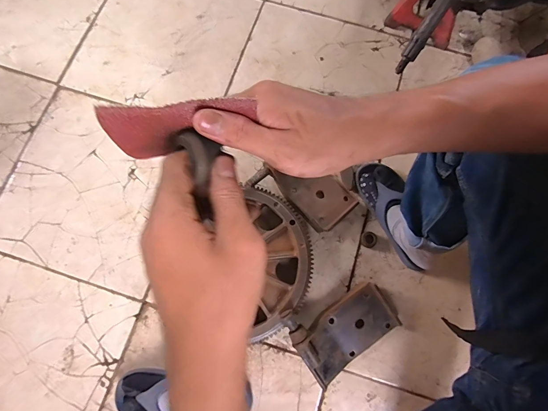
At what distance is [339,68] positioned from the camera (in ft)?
2.578

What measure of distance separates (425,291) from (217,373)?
62.0 cm

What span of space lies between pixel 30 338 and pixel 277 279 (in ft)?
1.711

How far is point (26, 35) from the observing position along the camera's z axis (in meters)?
0.808

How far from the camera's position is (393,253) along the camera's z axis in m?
0.684

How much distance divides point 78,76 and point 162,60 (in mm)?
209

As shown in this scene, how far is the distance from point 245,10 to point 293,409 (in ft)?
3.092

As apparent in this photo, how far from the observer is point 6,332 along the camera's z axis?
0.689m

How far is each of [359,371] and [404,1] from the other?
85.3cm

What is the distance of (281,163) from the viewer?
0.641 ft

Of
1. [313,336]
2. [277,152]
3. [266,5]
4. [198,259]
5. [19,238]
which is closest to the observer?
[198,259]

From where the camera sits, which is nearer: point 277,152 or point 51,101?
point 277,152

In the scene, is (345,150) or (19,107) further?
(19,107)

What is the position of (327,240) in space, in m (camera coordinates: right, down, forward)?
(0.121, 0.075, 0.697)

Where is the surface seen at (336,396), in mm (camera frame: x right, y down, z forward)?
(126, 374, 635)

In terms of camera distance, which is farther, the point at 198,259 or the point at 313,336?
the point at 313,336

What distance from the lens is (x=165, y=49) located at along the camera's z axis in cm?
80.0

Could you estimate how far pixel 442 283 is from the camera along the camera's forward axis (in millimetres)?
664

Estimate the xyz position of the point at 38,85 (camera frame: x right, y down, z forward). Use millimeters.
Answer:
(-574, -295, 786)

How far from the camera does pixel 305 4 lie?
2.697 feet

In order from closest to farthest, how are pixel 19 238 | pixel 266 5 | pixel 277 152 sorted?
pixel 277 152
pixel 19 238
pixel 266 5

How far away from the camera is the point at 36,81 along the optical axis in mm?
786

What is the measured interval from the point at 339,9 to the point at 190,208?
85.5 centimetres
